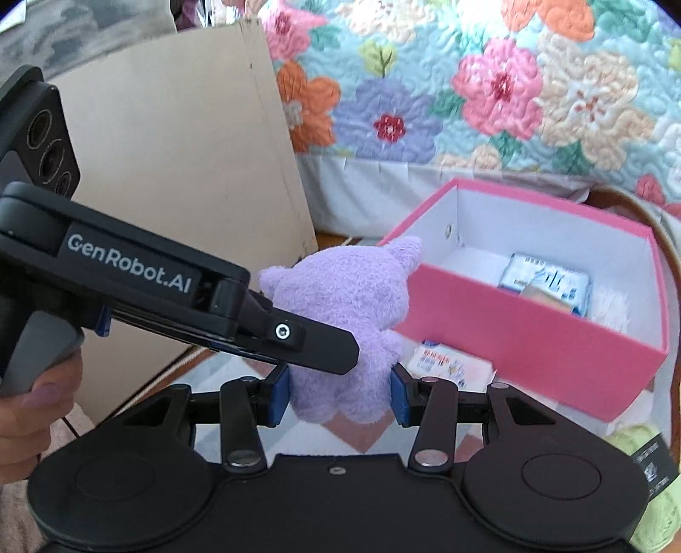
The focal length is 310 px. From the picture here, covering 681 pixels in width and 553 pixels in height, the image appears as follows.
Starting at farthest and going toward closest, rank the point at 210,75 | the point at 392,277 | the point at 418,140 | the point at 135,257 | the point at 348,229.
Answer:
the point at 348,229 > the point at 418,140 > the point at 210,75 > the point at 392,277 > the point at 135,257

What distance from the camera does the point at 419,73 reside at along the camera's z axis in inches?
15.07

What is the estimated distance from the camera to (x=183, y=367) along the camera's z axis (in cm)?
37.0

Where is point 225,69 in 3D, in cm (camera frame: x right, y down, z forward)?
(-14.5, -28.3, 31.1)

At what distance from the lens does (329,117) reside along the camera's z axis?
449mm

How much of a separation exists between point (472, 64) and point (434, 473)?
504 millimetres

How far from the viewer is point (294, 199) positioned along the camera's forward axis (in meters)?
0.473

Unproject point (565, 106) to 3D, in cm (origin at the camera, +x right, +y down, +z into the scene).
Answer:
(26.9, -22.0, 25.6)

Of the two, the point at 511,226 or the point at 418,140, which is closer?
the point at 511,226

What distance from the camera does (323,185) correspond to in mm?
528

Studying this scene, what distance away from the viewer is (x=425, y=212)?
369mm

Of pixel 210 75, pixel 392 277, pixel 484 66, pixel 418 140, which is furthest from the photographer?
pixel 418 140

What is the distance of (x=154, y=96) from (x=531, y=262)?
51.8cm

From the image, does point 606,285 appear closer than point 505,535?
No

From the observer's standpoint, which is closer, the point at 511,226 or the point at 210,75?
the point at 210,75

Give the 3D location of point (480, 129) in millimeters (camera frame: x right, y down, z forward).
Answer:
(209, -241, 393)

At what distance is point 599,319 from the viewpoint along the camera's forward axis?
268mm

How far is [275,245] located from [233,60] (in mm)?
282

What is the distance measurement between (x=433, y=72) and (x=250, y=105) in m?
0.274

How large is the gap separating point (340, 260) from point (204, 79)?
1.073 feet

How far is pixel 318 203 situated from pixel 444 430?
1.727 feet

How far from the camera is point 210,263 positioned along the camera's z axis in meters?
0.071

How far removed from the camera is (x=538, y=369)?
0.238 metres
